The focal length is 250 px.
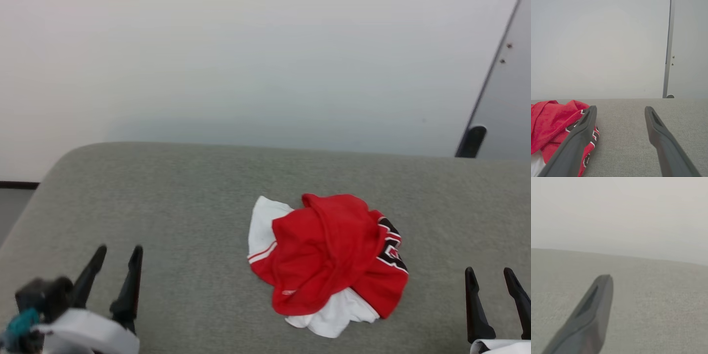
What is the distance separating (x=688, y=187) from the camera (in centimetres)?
61.3

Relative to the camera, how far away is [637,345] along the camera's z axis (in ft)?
0.99

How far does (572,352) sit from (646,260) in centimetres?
44.0

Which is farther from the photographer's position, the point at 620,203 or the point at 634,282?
the point at 620,203

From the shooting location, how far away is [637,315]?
346mm

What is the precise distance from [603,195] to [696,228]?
26.4cm

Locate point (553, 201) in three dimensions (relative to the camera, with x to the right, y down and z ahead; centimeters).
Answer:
(-16.8, -16.7, 67.3)

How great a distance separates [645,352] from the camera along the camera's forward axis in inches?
11.54

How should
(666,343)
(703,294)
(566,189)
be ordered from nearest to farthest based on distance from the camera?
(666,343) → (703,294) → (566,189)

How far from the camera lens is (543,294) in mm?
390

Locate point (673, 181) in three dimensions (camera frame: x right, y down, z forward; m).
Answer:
(0.136, -0.215, 0.611)

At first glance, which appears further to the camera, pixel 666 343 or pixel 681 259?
pixel 681 259

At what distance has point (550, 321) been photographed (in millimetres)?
337

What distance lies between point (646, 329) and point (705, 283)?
16.5cm

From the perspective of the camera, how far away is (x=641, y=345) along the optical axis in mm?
302

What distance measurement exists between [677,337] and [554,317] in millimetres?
163

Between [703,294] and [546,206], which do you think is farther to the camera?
[546,206]

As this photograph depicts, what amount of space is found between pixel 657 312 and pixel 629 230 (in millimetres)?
380

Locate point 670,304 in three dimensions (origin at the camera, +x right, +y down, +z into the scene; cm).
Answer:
(7.6, 5.9, 36.6)

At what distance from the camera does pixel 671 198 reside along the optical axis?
633 mm

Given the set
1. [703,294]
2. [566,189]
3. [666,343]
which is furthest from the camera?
[566,189]

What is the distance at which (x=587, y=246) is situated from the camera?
727 millimetres

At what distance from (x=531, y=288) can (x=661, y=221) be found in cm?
39.3
